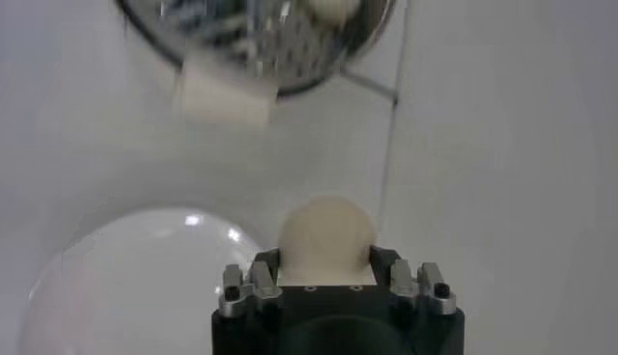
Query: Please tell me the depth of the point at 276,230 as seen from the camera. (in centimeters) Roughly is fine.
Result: Roughly 51 cm.
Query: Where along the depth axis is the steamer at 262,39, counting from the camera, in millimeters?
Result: Maybe 351 mm.
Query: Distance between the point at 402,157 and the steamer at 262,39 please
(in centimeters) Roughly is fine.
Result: Straight line: 37 cm.
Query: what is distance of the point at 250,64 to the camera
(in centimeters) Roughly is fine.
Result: 34 cm from the camera.
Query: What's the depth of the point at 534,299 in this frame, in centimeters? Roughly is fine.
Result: Roughly 81 cm from the viewpoint.
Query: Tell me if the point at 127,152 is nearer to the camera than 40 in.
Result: Yes
